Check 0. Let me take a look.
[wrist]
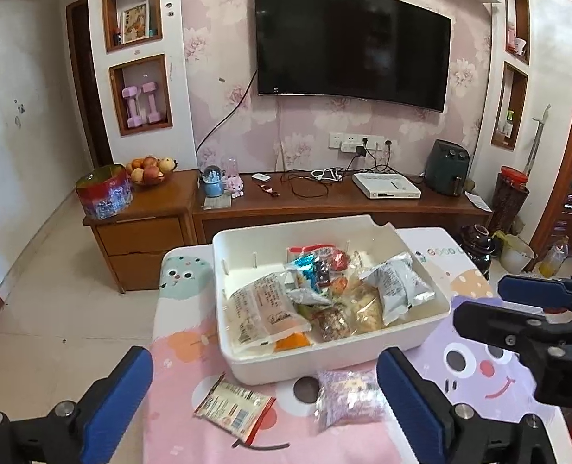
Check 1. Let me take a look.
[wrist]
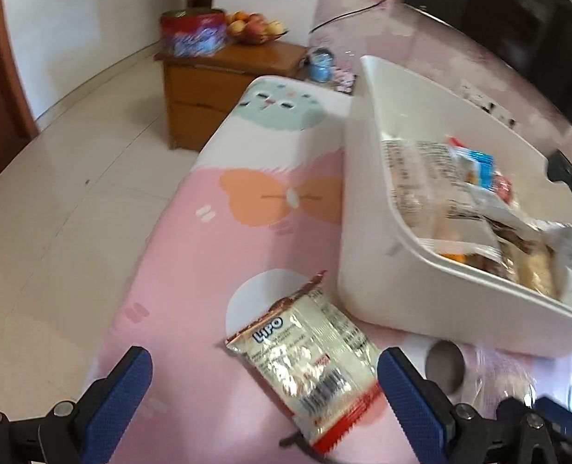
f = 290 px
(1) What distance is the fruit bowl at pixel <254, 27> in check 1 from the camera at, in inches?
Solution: 34.2
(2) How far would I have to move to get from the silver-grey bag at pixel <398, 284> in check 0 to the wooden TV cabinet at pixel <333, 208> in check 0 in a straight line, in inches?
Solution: 37.9
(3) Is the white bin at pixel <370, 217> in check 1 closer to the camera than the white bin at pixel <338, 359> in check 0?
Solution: Yes
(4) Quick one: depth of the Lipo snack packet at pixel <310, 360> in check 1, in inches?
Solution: 5.2
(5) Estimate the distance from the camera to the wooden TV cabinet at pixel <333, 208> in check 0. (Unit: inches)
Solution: 51.7
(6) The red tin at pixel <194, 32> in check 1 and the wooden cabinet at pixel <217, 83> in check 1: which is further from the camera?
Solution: wooden cabinet
